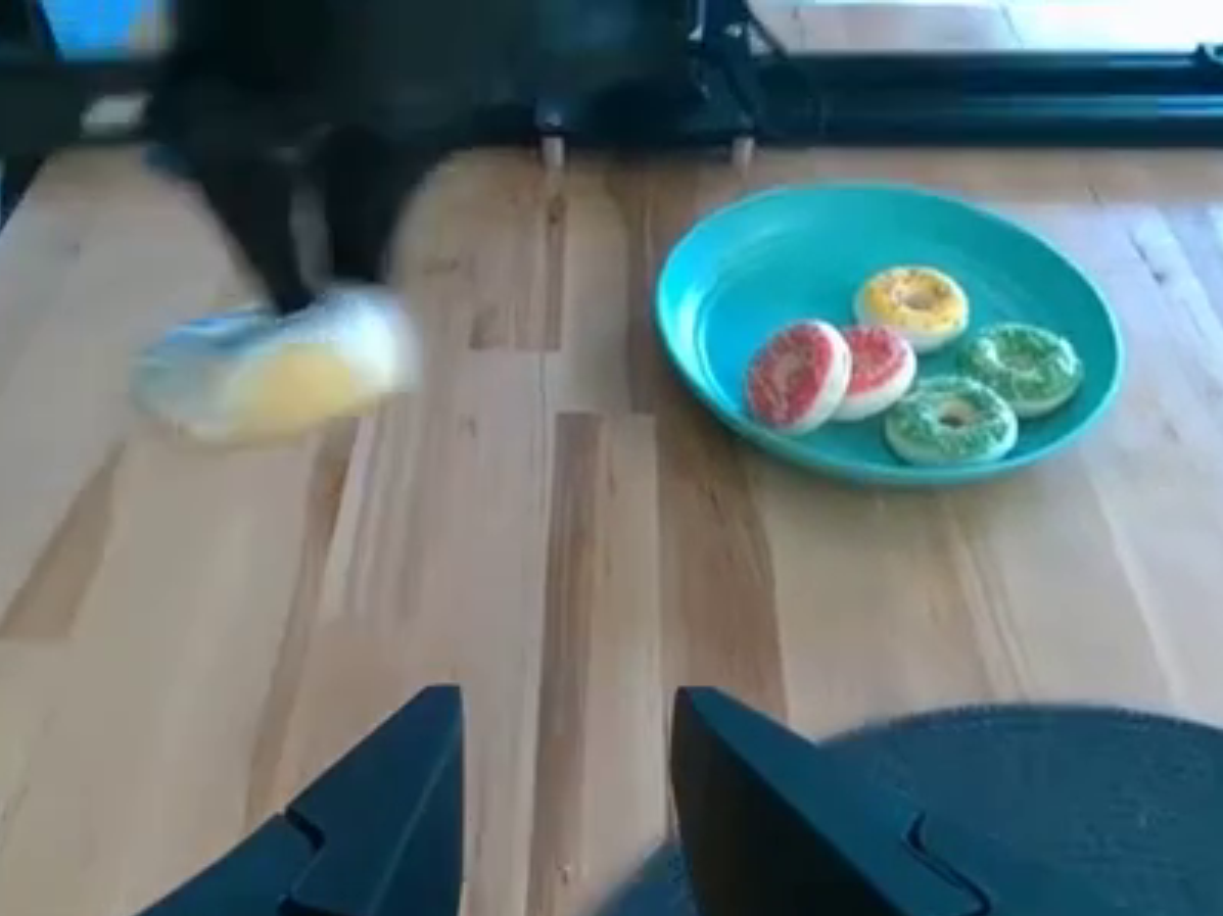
Q1. Confirm or deny: the tiny red-pink donut at [801, 366] is wider than 2 centimetres. (yes/no)
A1. yes

Q2. Confirm or deny: the pale green iced donut at [951, 424] is wider than 10 centimetres. (yes/no)
A2. no

Q3. how far away is the tiny red-pink donut at [801, 366] from the camera in this shot
Give it in cm. Number only.
A3. 41.1

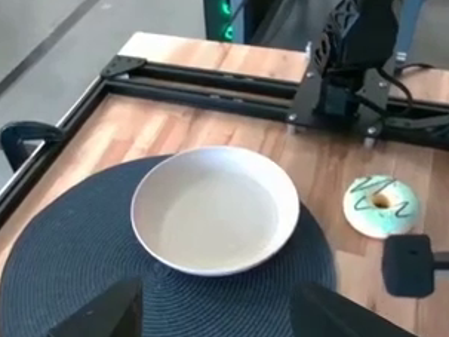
Q4. Confirm or deny: the white iced donut at [381, 202] is wider than 20 centimetres. (yes/no)
A4. no

Q5. how far away is the white iced donut at [381, 202] from the camera in this shot
Give it in cm. Number only.
A5. 56.5

